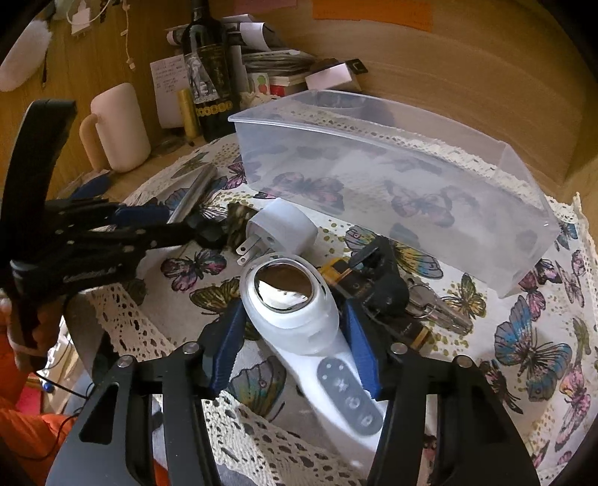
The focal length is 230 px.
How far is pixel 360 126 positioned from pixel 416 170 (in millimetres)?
219

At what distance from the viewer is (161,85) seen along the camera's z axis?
0.301m

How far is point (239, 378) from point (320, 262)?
0.090m

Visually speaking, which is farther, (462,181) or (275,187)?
(275,187)

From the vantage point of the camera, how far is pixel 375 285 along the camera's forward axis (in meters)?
0.124

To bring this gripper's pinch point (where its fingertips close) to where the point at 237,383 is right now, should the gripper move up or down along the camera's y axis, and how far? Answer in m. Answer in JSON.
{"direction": "down", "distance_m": 0.034}

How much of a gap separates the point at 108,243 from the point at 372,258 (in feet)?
0.535

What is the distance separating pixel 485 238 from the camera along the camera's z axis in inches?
4.39

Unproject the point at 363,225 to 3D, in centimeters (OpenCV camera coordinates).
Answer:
(5.3, -1.7, 16.9)

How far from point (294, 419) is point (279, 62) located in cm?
38.9

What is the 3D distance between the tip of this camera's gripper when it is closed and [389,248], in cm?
7.2

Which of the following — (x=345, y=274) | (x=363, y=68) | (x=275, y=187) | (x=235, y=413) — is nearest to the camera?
(x=235, y=413)

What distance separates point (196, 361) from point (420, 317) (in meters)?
0.124

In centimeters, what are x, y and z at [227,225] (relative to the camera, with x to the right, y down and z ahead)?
(-5.1, -1.6, 17.0)

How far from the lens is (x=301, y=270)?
0.109 meters

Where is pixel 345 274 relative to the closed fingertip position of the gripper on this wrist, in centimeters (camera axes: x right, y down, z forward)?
(3.0, -2.0, 0.7)

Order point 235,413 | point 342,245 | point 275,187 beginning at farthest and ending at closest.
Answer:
point 275,187 > point 342,245 > point 235,413

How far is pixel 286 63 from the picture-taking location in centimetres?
25.7

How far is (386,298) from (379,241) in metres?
0.046

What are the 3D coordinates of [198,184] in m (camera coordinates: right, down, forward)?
(-0.102, -0.067, 0.223)

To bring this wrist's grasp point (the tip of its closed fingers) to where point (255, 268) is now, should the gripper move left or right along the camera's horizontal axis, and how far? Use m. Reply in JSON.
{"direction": "left", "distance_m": 0.020}

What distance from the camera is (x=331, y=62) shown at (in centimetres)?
26.8

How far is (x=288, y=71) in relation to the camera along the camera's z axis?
26.9 centimetres

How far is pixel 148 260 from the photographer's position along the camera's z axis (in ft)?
0.523

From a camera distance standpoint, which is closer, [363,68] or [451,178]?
[451,178]

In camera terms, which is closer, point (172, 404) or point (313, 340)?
point (172, 404)

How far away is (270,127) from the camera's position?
148 mm
